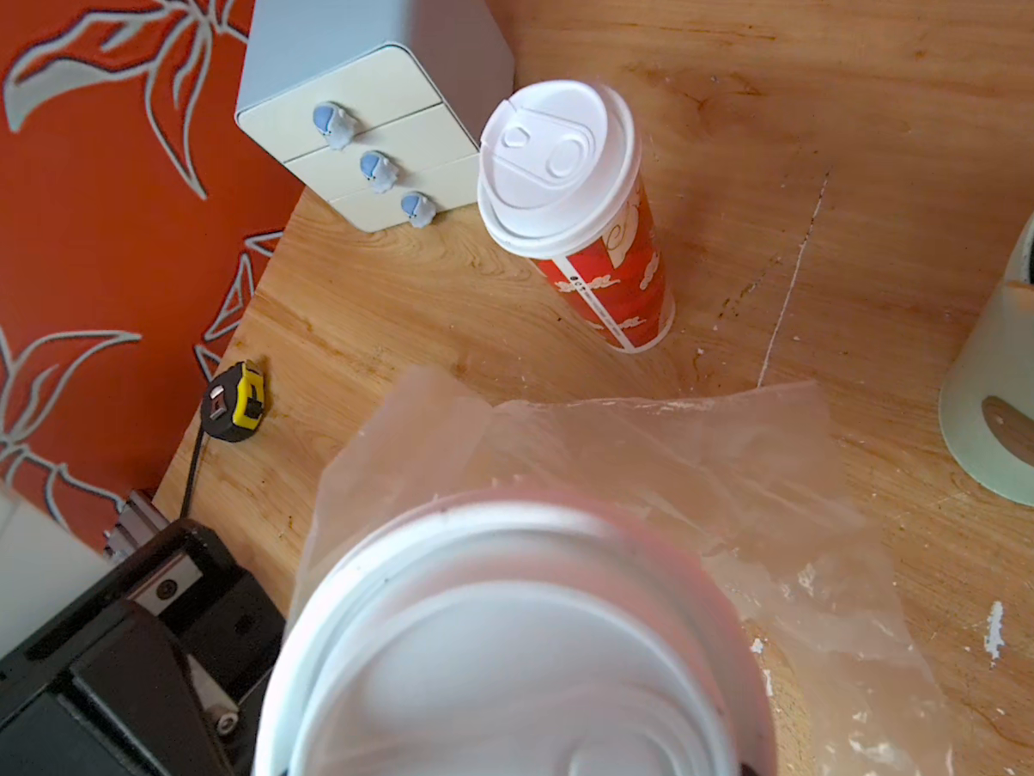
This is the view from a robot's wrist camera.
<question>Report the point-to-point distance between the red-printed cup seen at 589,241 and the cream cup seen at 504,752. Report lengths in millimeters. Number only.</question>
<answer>256</answer>
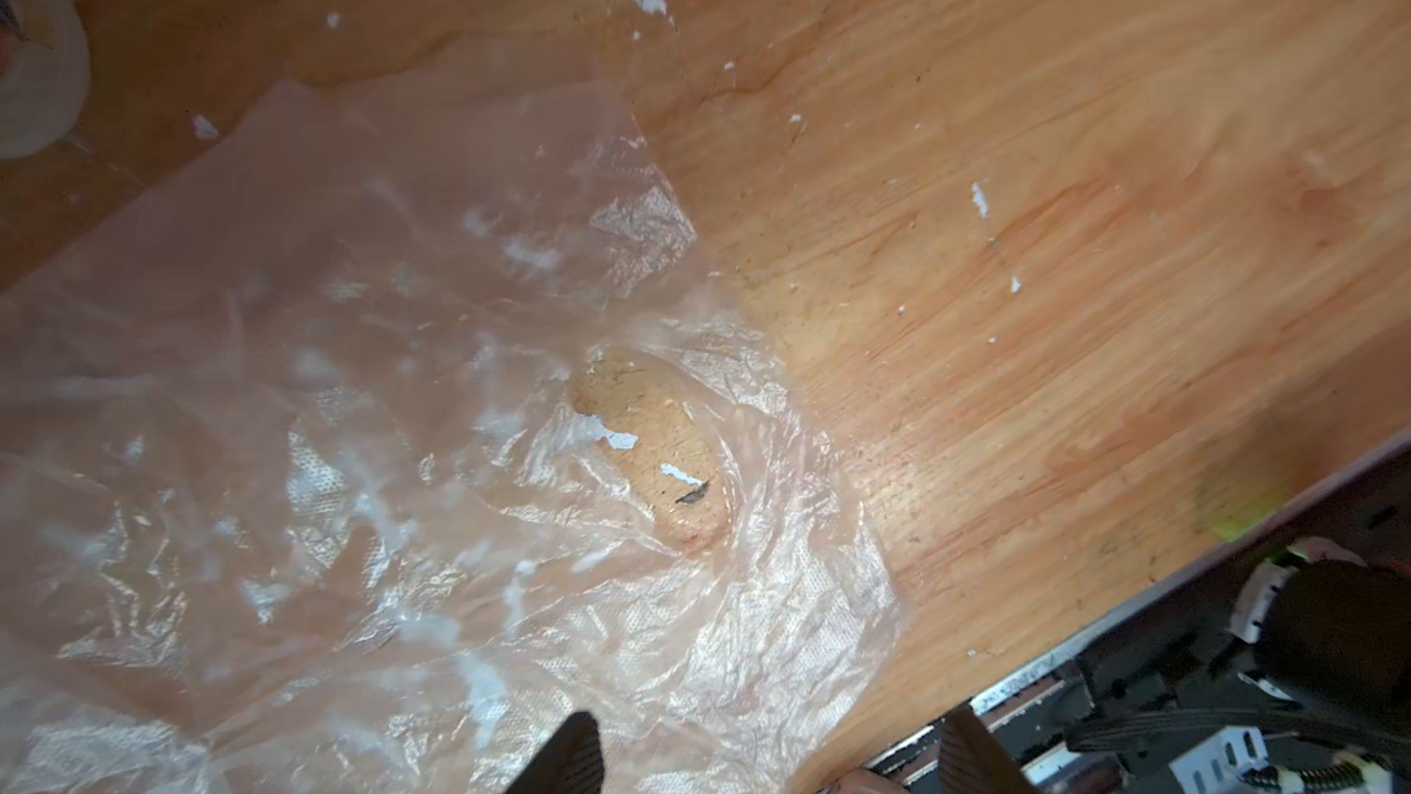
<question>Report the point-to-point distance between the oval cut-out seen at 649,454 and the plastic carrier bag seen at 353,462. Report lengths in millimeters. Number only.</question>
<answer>101</answer>
